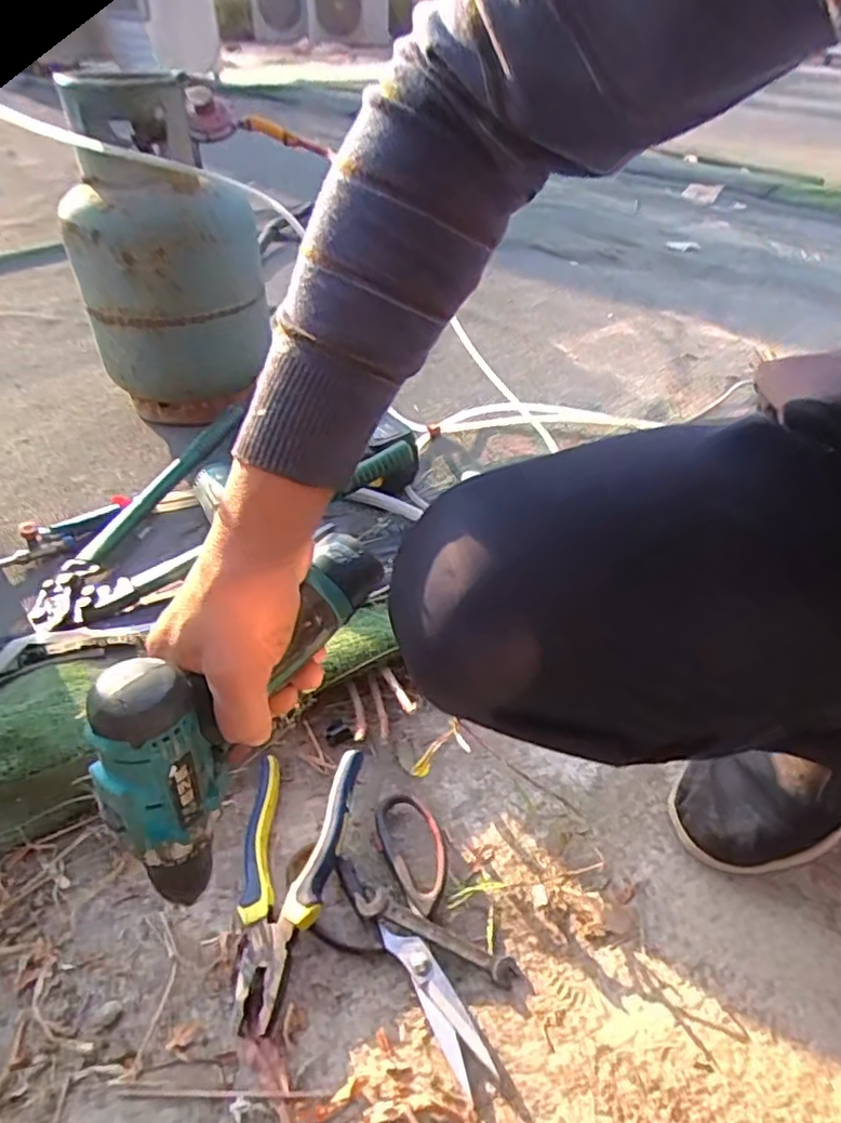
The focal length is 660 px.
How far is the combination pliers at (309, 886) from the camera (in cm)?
47.4
